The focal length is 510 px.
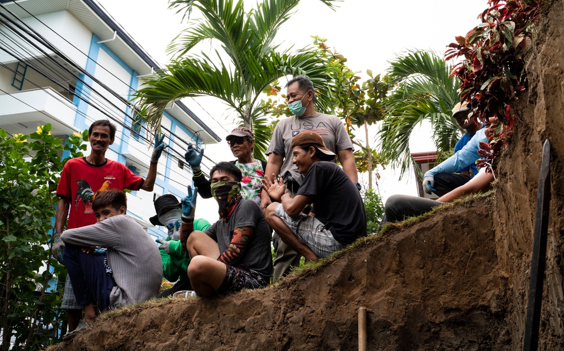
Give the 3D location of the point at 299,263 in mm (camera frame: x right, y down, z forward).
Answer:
(166, 851, 4914)

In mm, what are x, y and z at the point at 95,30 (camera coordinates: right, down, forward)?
(-6934, -5382, 18969)

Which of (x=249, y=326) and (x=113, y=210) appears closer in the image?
(x=249, y=326)

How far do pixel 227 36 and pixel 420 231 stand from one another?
5.00 metres

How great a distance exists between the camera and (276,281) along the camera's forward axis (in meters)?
4.82

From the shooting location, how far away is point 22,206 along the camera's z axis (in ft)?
17.8

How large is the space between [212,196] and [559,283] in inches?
121

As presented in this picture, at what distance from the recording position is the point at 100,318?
467 centimetres

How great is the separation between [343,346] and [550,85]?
85.4 inches

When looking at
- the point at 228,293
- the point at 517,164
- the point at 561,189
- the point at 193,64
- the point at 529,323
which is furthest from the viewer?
the point at 193,64

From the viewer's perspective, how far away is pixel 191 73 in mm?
7223

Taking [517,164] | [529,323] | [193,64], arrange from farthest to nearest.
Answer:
[193,64] > [517,164] > [529,323]

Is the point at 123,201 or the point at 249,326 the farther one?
the point at 123,201

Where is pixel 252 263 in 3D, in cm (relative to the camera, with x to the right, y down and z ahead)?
(-25, 76, 438)

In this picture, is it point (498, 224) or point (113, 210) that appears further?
point (113, 210)

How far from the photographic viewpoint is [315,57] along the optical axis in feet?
23.9

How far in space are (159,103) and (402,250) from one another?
15.9 ft

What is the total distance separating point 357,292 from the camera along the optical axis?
371 centimetres

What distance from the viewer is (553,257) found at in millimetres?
2492

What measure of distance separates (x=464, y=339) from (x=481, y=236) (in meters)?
0.68

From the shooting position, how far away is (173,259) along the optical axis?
5422mm

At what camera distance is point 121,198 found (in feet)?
15.9

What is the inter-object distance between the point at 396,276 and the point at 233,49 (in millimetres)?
4991
